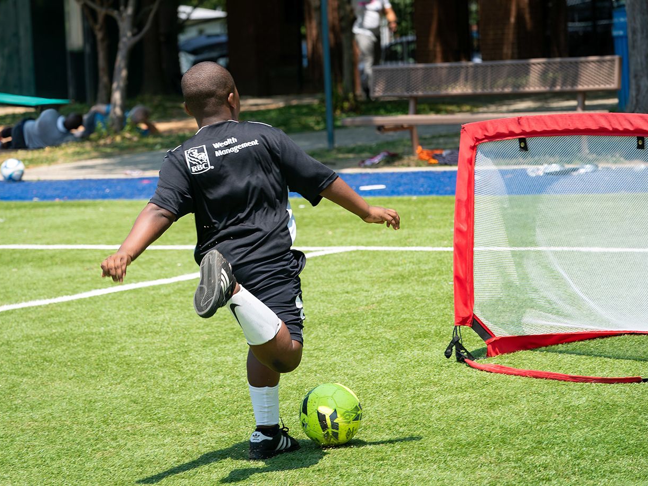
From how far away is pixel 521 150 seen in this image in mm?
4899

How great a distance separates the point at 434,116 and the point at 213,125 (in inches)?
366

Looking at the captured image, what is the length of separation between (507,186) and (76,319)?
328cm

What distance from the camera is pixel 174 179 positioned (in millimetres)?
3554

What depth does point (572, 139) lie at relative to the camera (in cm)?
473

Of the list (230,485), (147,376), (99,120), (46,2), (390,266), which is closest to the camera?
(230,485)

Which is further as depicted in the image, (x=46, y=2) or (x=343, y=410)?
(x=46, y=2)

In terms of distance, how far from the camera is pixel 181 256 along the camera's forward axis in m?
8.31

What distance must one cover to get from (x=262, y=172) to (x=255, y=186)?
71 mm

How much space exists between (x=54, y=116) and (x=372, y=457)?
16009 millimetres

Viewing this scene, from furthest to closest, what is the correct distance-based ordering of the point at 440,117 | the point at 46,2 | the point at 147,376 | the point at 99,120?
the point at 46,2 > the point at 99,120 > the point at 440,117 > the point at 147,376

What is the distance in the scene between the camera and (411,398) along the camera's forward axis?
14.4 feet

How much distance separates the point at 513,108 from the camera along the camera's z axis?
18468 mm

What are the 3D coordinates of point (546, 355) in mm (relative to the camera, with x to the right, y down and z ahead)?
(1304, 661, 5007)

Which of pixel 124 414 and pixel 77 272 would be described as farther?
pixel 77 272

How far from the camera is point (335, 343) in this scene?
5.40 metres

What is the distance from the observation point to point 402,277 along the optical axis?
6925mm

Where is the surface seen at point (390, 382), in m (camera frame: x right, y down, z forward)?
(0.36, 0.76, 4.66)

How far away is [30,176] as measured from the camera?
14.6m

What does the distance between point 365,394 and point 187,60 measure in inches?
1268

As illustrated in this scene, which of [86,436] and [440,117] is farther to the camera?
[440,117]

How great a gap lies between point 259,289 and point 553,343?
234 cm

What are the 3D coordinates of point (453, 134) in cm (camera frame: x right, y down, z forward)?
(237, -198, 1559)
